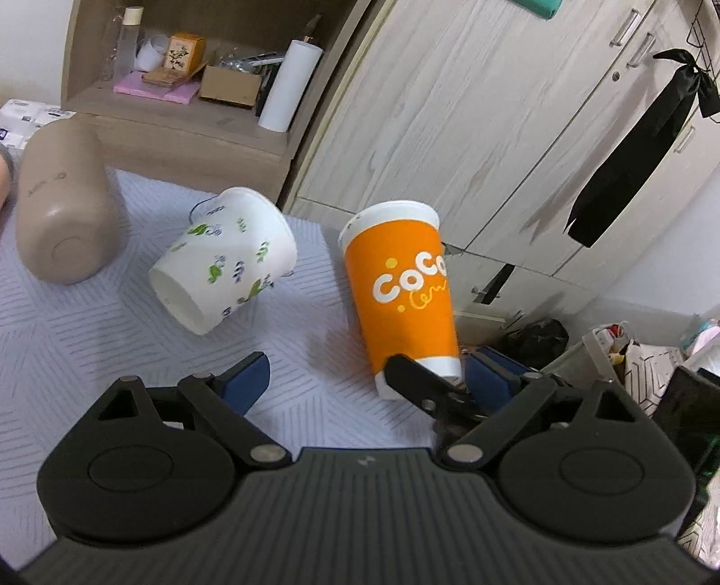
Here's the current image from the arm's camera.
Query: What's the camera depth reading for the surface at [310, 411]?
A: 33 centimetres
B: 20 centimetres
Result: B
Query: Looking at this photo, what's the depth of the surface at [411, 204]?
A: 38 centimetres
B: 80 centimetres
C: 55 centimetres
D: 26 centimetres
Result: D
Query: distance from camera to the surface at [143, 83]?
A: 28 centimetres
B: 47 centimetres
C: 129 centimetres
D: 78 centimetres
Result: B
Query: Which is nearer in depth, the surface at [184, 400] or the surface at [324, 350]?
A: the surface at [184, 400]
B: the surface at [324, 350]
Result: A
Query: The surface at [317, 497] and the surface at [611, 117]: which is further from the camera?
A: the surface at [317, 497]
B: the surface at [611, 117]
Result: B
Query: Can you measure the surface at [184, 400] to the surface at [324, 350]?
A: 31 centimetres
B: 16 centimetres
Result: B
